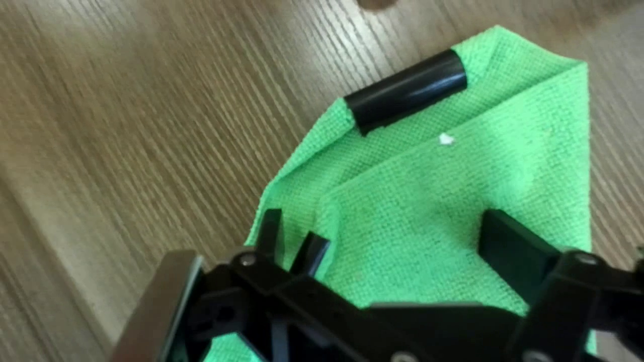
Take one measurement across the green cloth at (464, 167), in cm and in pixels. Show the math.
True size: about 12.6 cm
Edge pixels: (288, 161), (588, 172)
Size in the image = sqrt((588 - 288)^2 + (172 - 161)^2) = 300 px
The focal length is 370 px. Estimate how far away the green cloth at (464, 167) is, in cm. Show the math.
Depth = focal length * true size / size in the image = 370 * 12.6 / 300 = 15.5 cm
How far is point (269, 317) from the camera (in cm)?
9.6
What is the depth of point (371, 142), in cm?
16.5
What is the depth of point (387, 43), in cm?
17.2
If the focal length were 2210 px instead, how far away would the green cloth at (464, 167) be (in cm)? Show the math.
Depth = focal length * true size / size in the image = 2210 * 12.6 / 300 = 92.8 cm
